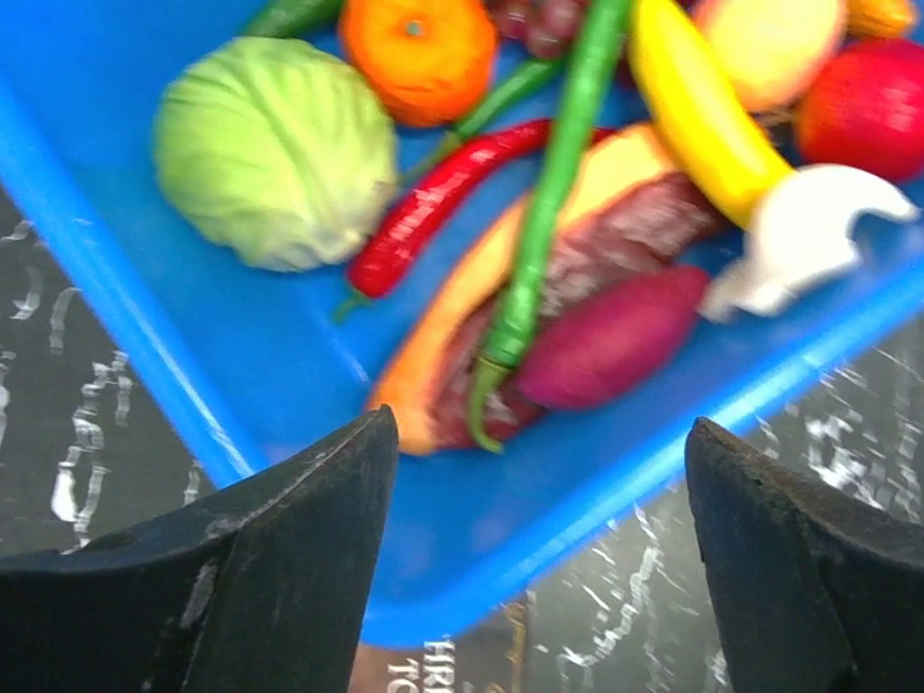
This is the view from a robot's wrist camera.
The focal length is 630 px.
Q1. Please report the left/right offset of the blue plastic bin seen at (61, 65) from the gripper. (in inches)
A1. left 7.2

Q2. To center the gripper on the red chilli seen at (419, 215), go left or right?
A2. left

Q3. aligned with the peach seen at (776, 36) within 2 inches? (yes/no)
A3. No.

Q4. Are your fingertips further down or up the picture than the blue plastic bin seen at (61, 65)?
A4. Down.

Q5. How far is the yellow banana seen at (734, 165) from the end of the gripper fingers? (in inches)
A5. 7.9

